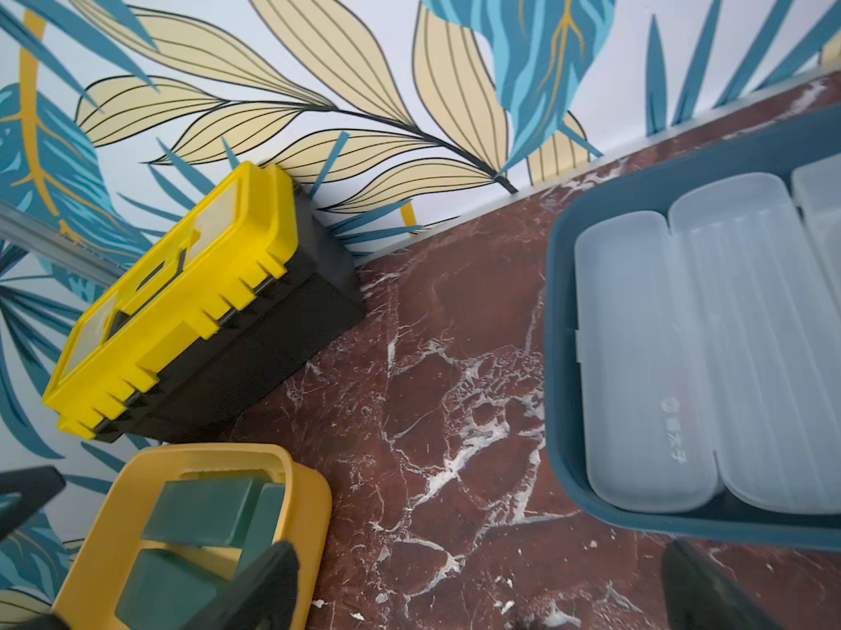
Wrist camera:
How do I reposition the tool tip sideways and up or down so it's aimed at the blue tray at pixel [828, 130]? (Unit: cm) Round it. -> 24 cm to the right / 9 cm up
